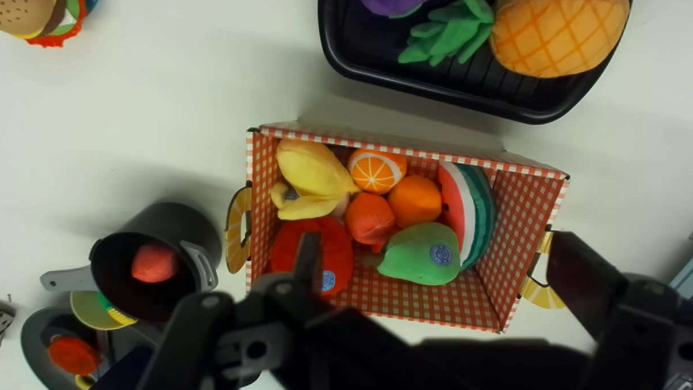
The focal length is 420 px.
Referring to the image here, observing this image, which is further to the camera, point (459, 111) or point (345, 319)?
point (459, 111)

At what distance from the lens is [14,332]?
23.83 inches

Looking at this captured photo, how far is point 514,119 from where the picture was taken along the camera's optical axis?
1.286 feet

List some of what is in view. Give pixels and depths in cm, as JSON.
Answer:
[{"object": "small round red-orange plush", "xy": [369, 216], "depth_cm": 40.1}, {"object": "big red plush", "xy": [336, 248], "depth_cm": 38.7}, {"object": "plain orange plush", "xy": [415, 200], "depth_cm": 41.1}, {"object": "green pear", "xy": [425, 253], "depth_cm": 37.9}, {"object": "watermelon slice", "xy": [473, 212], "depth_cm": 39.9}, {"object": "banana", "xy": [313, 176], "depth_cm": 37.9}]

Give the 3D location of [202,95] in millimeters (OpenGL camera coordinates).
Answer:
(-147, 101, -431)

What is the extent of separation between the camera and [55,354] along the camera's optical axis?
575 millimetres

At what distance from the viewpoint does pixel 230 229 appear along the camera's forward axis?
34.0 centimetres

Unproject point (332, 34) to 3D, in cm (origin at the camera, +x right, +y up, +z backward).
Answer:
(-1.3, 14.1, -37.0)

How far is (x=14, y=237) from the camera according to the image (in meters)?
0.529

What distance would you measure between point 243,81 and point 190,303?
1.150 feet

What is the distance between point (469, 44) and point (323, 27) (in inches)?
4.95

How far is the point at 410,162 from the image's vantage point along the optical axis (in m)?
0.439

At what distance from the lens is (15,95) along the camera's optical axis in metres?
0.443

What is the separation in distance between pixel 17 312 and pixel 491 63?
684 mm

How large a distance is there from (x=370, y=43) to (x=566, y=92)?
7.30 inches

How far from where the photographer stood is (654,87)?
1.295 feet

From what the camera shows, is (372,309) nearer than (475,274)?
Yes

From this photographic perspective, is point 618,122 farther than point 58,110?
No
